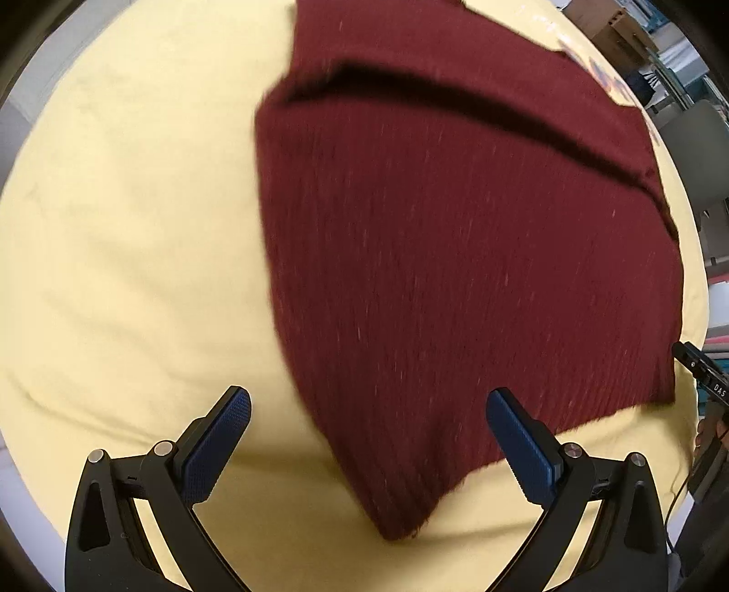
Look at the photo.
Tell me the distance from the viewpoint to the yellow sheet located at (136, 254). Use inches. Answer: From the viewpoint of this photo, the yellow sheet located at (136, 254) is 4.0 inches away.
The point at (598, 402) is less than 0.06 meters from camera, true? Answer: no
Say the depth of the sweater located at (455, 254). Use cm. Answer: In this image, the depth of the sweater located at (455, 254) is roughly 12.7 centimeters.
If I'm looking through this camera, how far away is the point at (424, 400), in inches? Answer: The point at (424, 400) is at a depth of 4.8 inches.
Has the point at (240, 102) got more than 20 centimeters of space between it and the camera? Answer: no
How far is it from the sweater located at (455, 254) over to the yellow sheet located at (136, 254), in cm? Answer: The yellow sheet located at (136, 254) lies at a distance from the sweater located at (455, 254) of about 15.8 centimeters.
